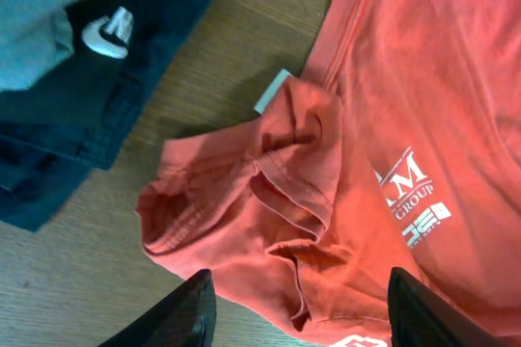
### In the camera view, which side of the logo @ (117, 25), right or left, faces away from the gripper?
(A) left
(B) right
A

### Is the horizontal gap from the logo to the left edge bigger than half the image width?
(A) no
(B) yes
A

